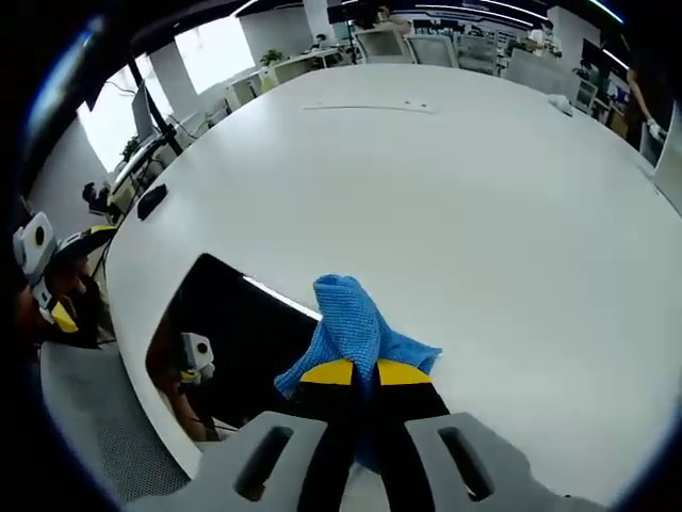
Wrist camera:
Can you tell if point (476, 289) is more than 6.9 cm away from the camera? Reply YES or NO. YES
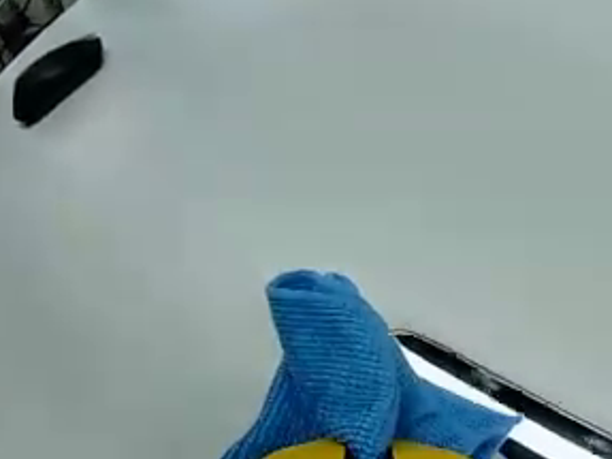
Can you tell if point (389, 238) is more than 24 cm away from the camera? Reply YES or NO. NO
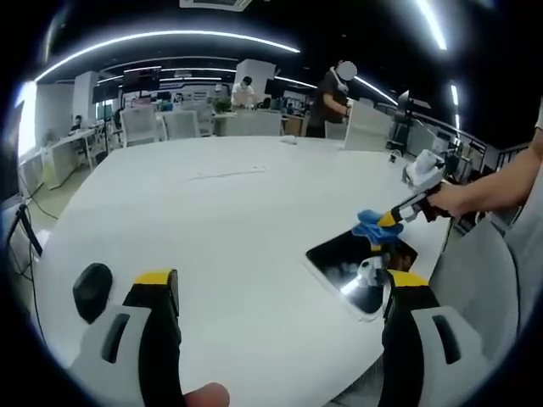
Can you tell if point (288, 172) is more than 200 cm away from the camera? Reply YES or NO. NO
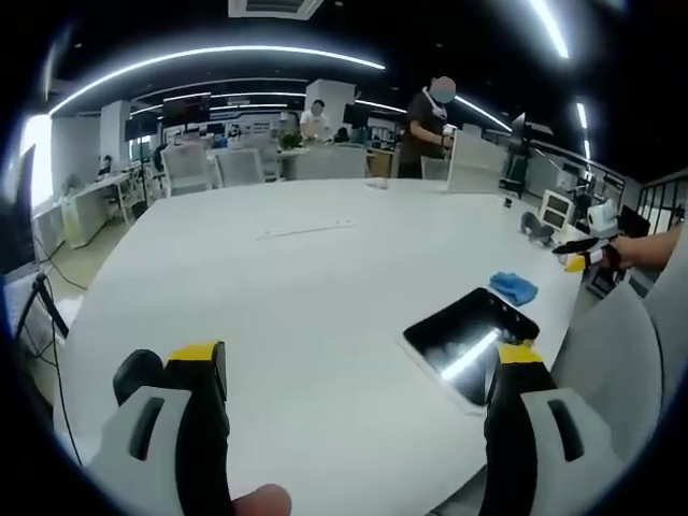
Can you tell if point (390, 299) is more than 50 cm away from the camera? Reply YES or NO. NO
